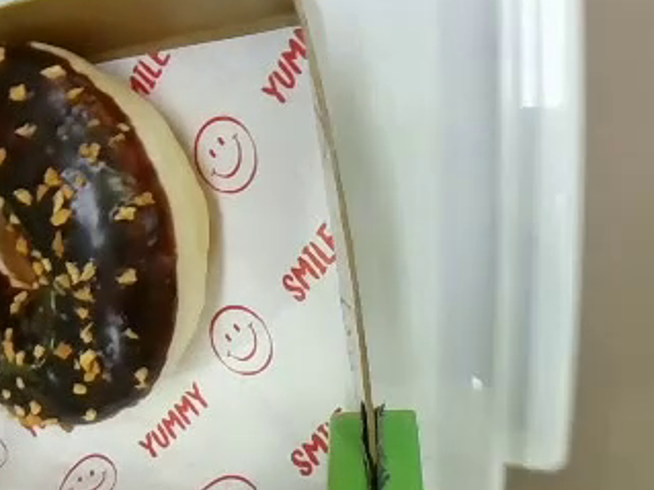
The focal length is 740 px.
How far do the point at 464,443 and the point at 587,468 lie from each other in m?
0.038

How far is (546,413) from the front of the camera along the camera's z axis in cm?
17.0

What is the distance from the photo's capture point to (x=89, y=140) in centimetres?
15.0

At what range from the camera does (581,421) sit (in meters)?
0.196

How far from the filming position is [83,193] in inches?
5.86

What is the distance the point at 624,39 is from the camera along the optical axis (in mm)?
176

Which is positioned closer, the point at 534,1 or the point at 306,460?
the point at 534,1

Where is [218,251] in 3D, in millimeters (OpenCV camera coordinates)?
(-28, 2, 187)

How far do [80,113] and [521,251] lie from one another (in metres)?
0.103

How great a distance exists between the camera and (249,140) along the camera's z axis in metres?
0.183

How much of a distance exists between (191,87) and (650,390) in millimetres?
148

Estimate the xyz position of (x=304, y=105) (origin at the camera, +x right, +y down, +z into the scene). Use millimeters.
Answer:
(-6, -34, 179)

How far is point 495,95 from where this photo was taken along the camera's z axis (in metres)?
0.173

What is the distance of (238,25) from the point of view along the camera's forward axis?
0.178 meters

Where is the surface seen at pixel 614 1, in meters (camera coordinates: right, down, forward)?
(0.074, -0.063, 0.175)

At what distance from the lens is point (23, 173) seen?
15.4 cm

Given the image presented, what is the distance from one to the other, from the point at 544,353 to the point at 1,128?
13.6cm

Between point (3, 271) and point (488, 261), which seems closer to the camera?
point (3, 271)

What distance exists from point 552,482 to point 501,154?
99mm

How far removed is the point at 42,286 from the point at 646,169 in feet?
0.497
